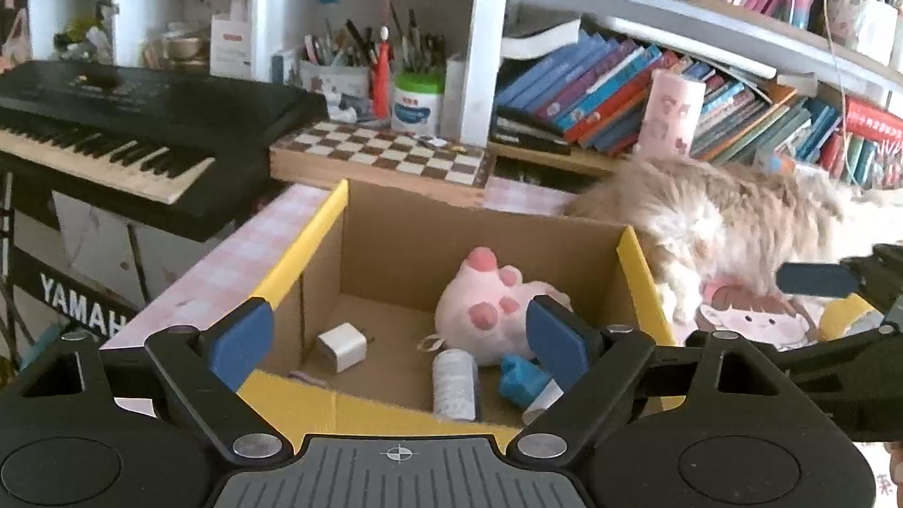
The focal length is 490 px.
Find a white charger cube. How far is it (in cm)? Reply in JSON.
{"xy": [343, 346], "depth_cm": 33.6}
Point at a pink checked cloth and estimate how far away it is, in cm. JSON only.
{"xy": [244, 252], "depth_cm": 47.5}
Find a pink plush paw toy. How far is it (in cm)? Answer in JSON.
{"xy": [491, 304], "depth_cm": 32.9}
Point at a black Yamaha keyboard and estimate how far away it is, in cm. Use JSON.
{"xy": [127, 128], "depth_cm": 67.6}
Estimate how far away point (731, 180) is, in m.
0.497
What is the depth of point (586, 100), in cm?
71.3
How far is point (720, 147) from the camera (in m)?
0.661
